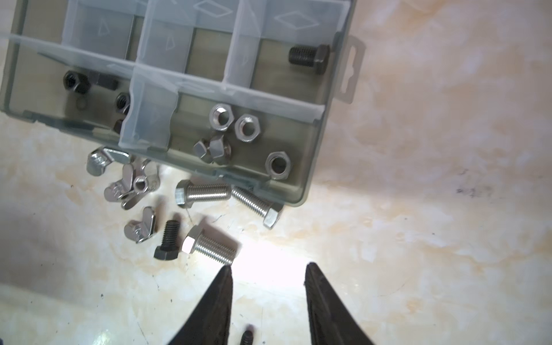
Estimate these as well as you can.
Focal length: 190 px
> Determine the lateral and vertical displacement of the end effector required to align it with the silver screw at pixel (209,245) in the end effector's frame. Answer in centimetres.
left: 6.1 cm, down: 5.8 cm
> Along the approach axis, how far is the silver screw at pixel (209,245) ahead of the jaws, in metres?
approximately 0.074 m
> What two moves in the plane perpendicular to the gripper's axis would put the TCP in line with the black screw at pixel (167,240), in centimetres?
left: 10.6 cm, down: 6.1 cm
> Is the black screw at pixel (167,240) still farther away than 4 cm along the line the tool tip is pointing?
yes
